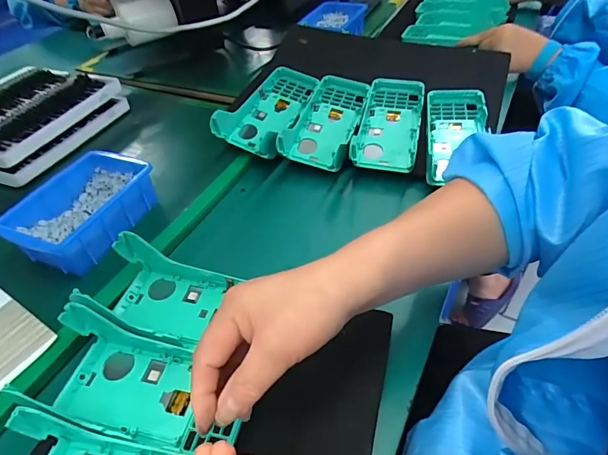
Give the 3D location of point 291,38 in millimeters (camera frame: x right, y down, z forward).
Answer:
(-21, -306, 656)

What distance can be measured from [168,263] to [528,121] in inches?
35.04

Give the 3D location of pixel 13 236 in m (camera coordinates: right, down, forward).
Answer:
(-0.285, 0.009, 0.398)

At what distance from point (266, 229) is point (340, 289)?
27.8 cm

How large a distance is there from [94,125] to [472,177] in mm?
570

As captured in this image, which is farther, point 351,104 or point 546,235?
point 351,104

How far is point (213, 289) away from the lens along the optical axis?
1.326 feet

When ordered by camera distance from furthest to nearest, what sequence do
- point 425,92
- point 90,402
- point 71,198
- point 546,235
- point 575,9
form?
point 575,9 → point 425,92 → point 71,198 → point 90,402 → point 546,235

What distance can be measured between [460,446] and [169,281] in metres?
0.299

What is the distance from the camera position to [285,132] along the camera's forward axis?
20.14 inches

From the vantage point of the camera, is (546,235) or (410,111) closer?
(546,235)

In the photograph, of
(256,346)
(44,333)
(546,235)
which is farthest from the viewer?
(44,333)

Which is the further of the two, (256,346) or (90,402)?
(90,402)

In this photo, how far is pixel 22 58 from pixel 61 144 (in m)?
0.779

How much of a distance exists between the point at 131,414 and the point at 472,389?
0.276 m

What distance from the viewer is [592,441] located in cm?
22.0

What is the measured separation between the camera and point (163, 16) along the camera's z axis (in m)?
0.740

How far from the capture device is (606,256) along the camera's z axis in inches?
8.77

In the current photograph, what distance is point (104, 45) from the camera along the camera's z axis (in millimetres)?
843

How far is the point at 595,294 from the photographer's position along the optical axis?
231 mm

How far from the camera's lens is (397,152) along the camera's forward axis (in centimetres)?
52.4

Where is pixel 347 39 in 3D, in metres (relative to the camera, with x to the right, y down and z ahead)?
(0.070, -0.304, 0.658)

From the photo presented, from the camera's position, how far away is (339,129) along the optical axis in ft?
1.821
